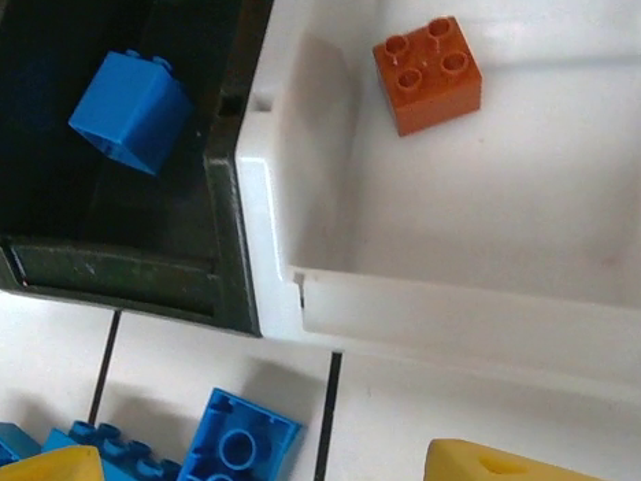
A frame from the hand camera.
the orange lego at <428, 73> distance to camera:
194 mm
nearer of the white tray at <523, 199> and the blue lego at <129, 110>:
the white tray
the orange lego at <428, 73> aperture needed:
31 mm
width (the blue lego at <129, 110>):
44 mm
sensor-to-black tray at <107, 274> distance:
200 mm
